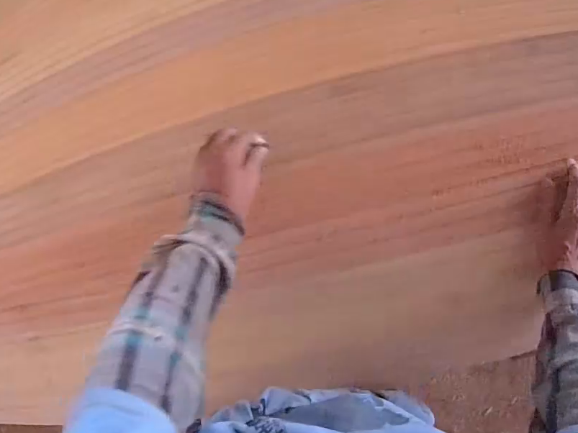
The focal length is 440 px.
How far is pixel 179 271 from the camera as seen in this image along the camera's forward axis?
1.396ft

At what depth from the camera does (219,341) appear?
0.63 m

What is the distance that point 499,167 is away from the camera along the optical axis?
0.55 metres

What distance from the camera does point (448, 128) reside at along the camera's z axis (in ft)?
1.83

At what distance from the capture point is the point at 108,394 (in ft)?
0.99

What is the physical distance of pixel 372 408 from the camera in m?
0.39

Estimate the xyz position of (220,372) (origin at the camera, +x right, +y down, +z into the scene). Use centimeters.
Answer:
(-10.1, 23.5, 63.4)

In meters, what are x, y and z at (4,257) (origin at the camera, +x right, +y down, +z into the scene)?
(-0.524, 0.073, 0.693)

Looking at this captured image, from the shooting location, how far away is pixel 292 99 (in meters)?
0.59

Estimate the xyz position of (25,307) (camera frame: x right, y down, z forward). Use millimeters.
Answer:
(-476, 164, 686)

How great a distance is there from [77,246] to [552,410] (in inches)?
27.94

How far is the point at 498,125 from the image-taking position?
21.67 inches

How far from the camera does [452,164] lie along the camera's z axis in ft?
1.83

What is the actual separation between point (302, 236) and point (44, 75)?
1.781ft
